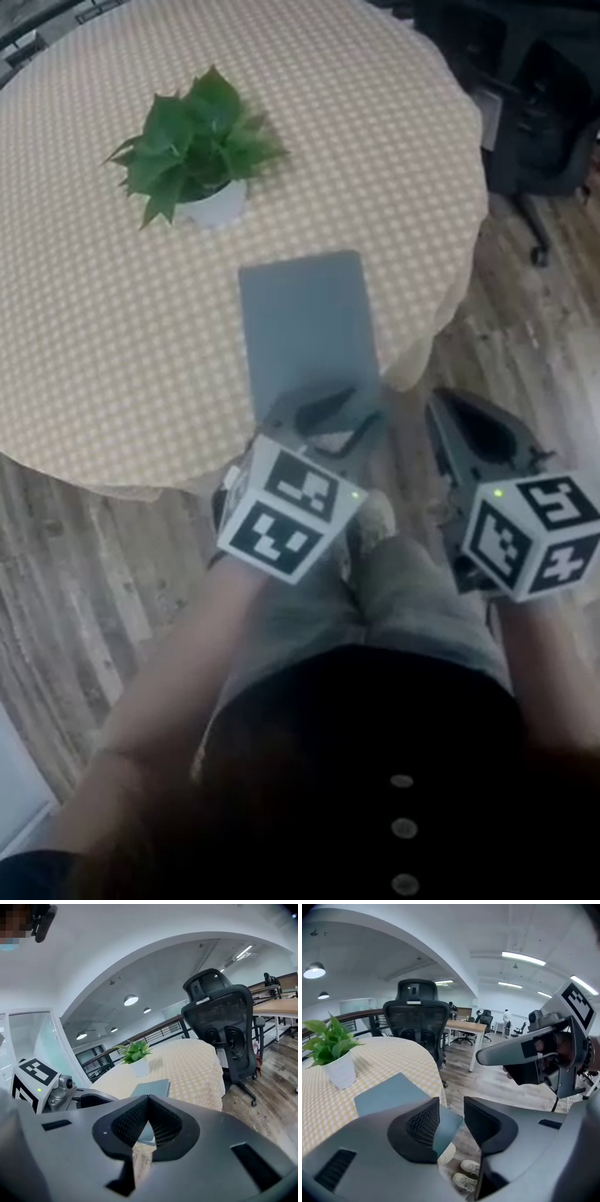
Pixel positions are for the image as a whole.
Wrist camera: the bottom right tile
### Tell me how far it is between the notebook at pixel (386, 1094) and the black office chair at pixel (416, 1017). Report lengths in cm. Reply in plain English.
The actual distance between the notebook at pixel (386, 1094) and the black office chair at pixel (416, 1017) is close to 59.0 centimetres.

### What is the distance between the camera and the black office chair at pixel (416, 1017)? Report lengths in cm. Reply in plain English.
From the lens, the black office chair at pixel (416, 1017) is about 61.9 centimetres away.

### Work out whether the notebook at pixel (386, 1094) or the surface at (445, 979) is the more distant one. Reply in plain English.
Measured from the camera, the farther of the notebook at pixel (386, 1094) and the surface at (445, 979) is the surface at (445, 979).

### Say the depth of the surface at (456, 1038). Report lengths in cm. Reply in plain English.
From the lens, the surface at (456, 1038) is about 309.1 centimetres away.

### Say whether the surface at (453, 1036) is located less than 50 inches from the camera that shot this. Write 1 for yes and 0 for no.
0

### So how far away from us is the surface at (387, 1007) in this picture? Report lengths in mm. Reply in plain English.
The surface at (387, 1007) has a depth from the camera of 519 millimetres.

